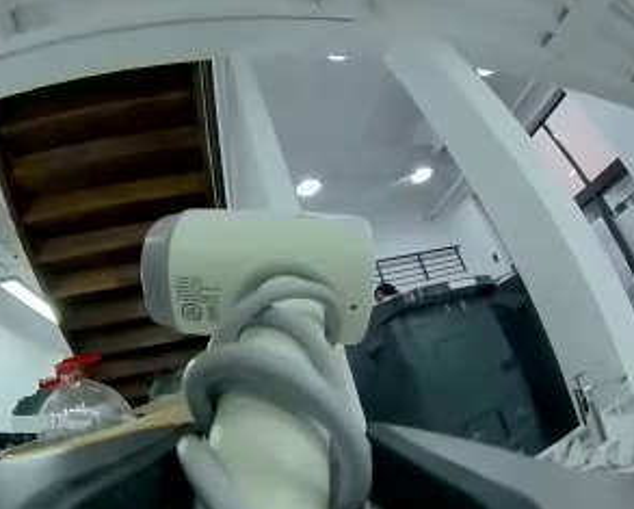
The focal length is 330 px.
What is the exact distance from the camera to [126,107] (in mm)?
1487

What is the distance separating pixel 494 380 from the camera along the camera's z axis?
0.949 m

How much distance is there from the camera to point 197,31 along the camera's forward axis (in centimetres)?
126.9

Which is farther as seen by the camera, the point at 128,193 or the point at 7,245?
the point at 7,245

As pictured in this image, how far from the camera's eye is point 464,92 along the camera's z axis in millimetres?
1238

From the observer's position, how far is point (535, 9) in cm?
183.1

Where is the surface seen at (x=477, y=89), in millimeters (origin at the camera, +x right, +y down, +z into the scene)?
(701, -708, 1284)

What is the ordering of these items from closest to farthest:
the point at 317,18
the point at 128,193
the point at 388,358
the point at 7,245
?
the point at 388,358, the point at 317,18, the point at 128,193, the point at 7,245

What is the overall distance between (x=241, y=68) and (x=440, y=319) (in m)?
1.361

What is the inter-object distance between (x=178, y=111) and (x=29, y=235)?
1.196m

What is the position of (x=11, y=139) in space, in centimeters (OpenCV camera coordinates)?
(-166.0, -65.9, 131.1)

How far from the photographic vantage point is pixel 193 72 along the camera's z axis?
154.2 centimetres

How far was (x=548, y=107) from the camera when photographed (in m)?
5.469

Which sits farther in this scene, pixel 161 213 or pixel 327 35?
pixel 161 213

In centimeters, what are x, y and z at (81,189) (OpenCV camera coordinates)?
(-140.9, -40.6, 166.0)

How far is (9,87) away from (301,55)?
1.458 metres

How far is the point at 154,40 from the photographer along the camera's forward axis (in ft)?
4.016

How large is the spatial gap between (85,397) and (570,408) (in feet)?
5.143

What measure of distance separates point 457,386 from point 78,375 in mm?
1055

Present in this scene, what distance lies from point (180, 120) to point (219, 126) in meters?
0.265

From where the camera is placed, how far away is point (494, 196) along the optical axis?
119.1 centimetres

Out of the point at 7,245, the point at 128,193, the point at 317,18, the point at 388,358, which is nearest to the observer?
the point at 388,358
